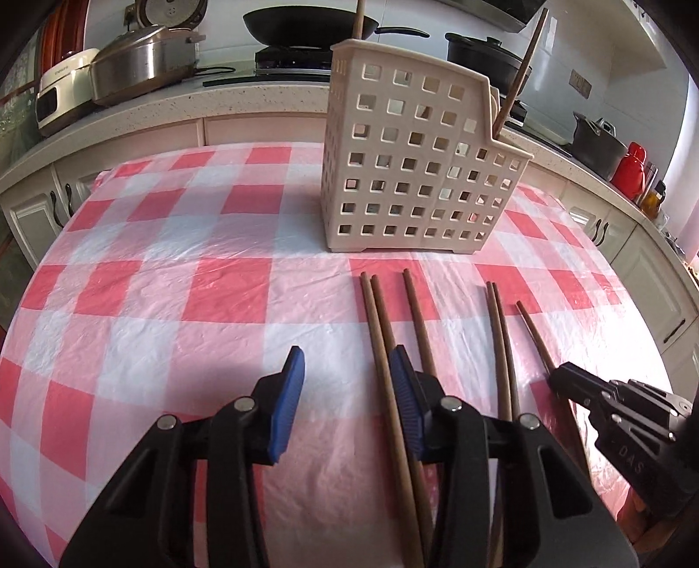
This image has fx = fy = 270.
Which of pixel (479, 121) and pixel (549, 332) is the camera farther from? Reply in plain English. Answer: Pixel (549, 332) is more distant.
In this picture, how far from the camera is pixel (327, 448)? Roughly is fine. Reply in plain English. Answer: 11 cm from the camera.
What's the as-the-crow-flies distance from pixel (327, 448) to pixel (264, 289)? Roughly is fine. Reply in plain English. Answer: Somewhere around 11 cm.
